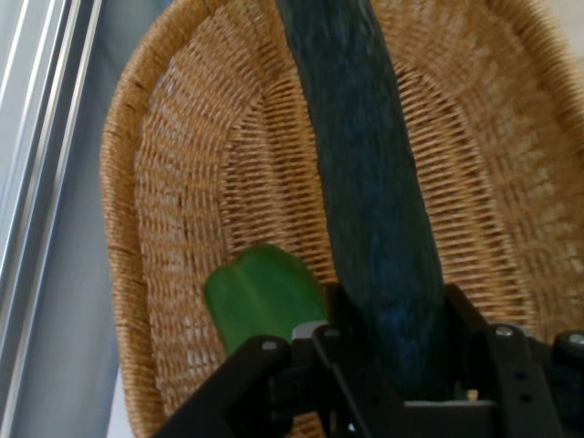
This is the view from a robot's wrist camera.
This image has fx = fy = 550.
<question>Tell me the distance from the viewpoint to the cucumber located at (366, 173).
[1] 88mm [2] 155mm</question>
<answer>[2]</answer>
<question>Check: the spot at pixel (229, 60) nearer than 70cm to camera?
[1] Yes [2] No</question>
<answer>[1]</answer>
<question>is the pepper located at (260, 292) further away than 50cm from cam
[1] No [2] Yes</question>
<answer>[1]</answer>
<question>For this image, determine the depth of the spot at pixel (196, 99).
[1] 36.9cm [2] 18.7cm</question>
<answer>[1]</answer>
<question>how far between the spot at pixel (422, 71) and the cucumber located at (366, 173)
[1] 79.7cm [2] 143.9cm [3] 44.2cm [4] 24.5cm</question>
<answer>[4]</answer>
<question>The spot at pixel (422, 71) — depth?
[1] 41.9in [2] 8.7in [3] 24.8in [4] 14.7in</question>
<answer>[4]</answer>
